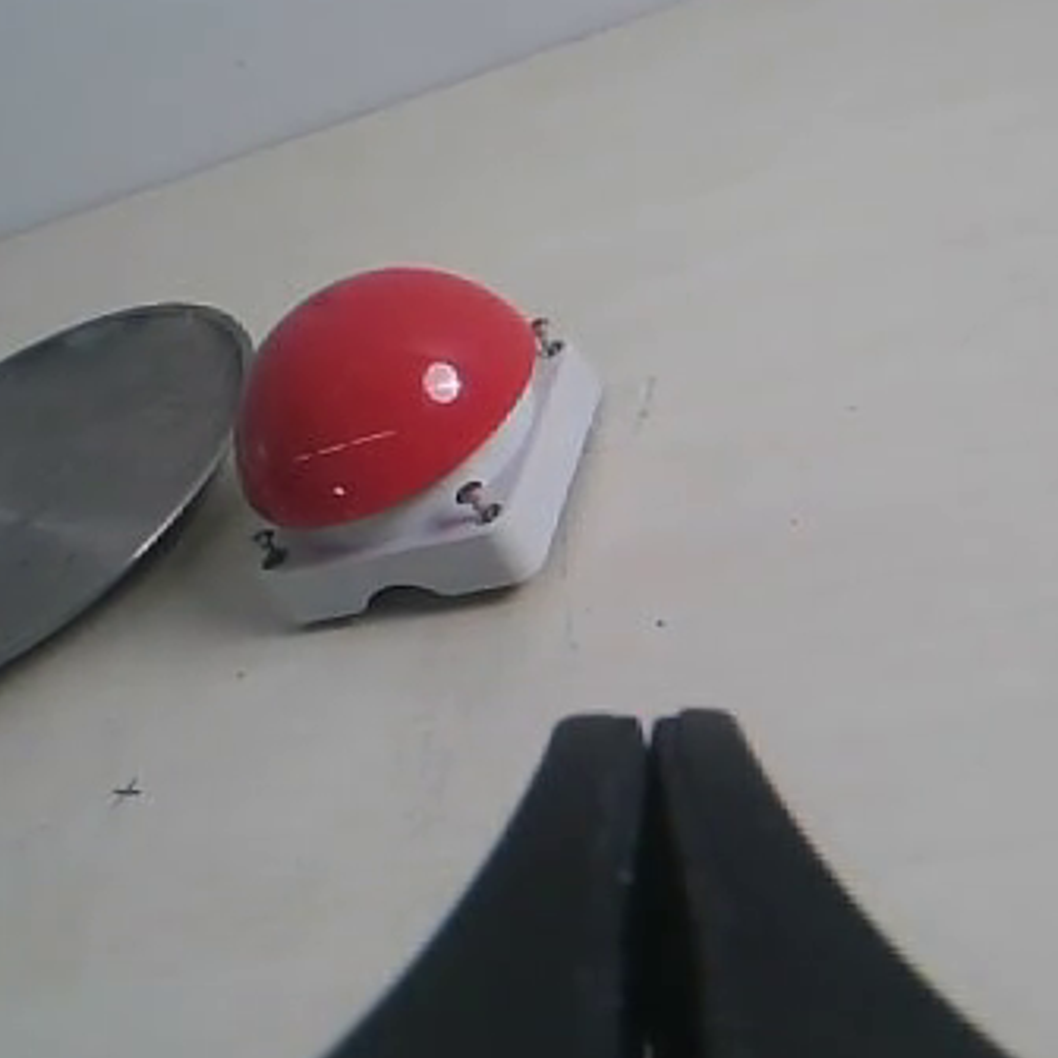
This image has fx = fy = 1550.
What's the range from the camera to the red button?
a) 41.1 cm
b) 13.9 cm
c) 23.9 cm
d) 70.6 cm
a) 41.1 cm
Ignore everything else; how wide is the red button?
a) 16.4 cm
b) 8.7 cm
b) 8.7 cm
